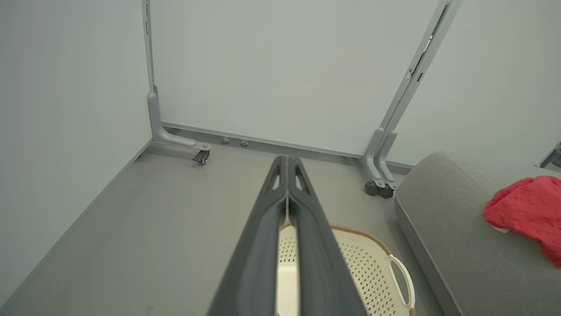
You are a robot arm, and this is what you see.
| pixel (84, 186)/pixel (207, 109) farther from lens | Pixel (207, 109). |
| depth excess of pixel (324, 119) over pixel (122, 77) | 37.5cm. |
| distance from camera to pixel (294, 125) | 95.0cm. |
